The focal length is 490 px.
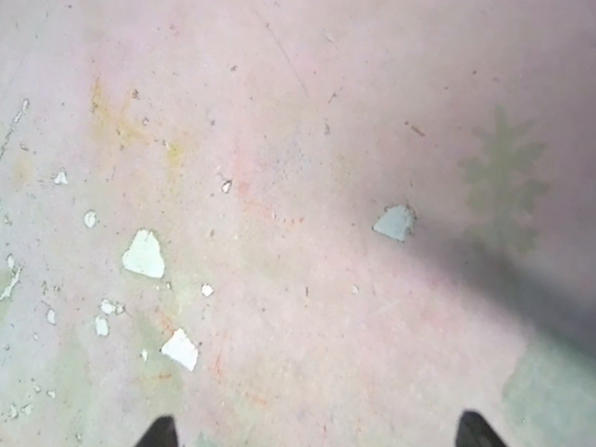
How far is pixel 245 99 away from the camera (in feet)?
0.526

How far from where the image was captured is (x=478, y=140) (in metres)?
0.129

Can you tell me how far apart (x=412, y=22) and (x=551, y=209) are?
0.192 ft

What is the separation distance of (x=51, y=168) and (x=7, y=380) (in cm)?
9.8

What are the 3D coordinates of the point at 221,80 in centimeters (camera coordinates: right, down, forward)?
(-2.6, -4.6, 16.4)

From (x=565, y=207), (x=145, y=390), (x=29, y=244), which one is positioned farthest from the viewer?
(x=29, y=244)

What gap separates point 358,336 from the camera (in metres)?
0.154

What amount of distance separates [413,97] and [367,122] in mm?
15

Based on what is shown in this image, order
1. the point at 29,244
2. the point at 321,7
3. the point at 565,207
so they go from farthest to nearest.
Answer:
the point at 29,244
the point at 321,7
the point at 565,207

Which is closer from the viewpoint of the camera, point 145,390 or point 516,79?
point 516,79

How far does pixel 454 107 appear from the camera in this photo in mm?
131

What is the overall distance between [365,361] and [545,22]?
0.101 meters

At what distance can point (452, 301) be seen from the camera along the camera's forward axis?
139 mm

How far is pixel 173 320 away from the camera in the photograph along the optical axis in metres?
0.187

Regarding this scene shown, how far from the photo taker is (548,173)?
0.404 feet

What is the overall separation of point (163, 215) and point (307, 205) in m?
0.059

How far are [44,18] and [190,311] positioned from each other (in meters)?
0.131

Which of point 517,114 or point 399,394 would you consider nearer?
point 517,114

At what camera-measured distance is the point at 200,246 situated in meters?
0.177

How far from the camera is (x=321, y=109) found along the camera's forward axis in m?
0.149

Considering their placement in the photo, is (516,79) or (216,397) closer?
(516,79)

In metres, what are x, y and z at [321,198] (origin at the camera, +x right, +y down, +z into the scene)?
(0.007, -0.008, 0.153)

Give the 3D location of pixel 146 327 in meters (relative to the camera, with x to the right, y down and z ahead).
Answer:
(-0.057, 0.035, 0.194)
